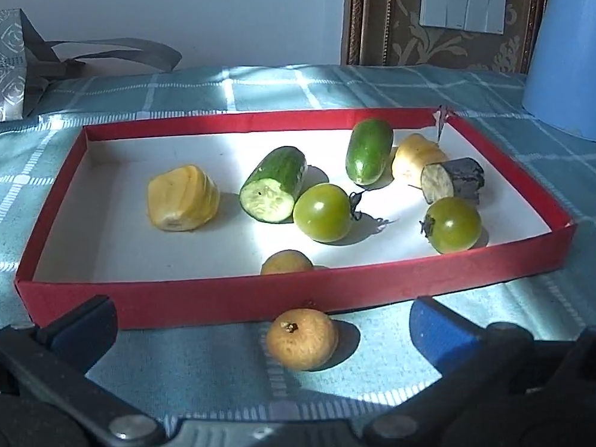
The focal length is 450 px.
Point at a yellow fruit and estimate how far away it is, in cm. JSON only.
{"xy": [183, 195], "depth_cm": 26.0}
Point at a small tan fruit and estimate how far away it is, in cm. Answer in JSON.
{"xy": [290, 260], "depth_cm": 21.3}
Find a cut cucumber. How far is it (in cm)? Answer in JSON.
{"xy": [270, 192], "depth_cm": 26.2}
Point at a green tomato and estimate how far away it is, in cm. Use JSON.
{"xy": [452, 222], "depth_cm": 23.9}
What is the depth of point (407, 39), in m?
0.667
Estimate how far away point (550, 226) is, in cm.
24.6
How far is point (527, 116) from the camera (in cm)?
47.6
